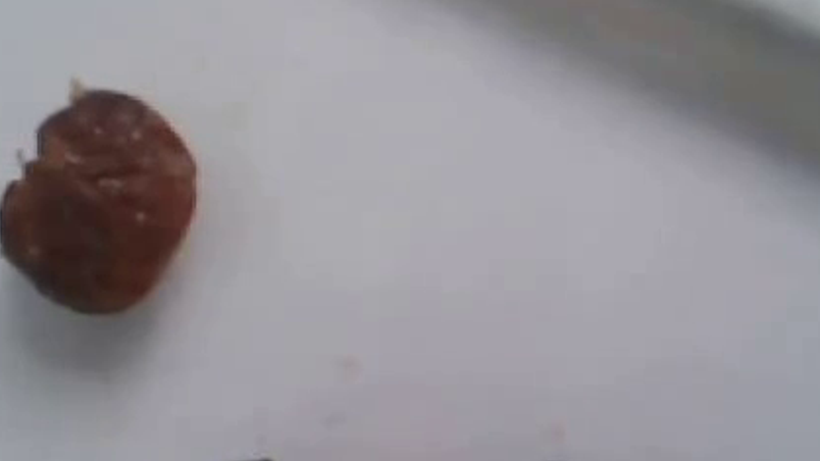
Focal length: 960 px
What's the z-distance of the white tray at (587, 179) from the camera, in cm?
11.5 cm
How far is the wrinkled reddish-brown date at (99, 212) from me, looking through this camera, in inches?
4.0 in
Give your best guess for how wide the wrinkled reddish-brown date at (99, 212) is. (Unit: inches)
0.7 in
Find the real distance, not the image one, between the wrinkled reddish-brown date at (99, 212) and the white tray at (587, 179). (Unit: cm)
5.6 cm
